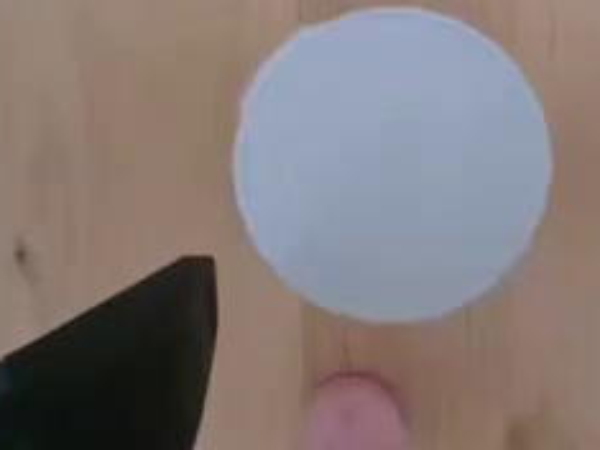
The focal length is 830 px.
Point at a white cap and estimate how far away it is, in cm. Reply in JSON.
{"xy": [394, 139], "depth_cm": 11.4}
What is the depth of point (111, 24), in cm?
17.9
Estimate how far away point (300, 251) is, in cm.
11.7
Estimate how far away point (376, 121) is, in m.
0.113
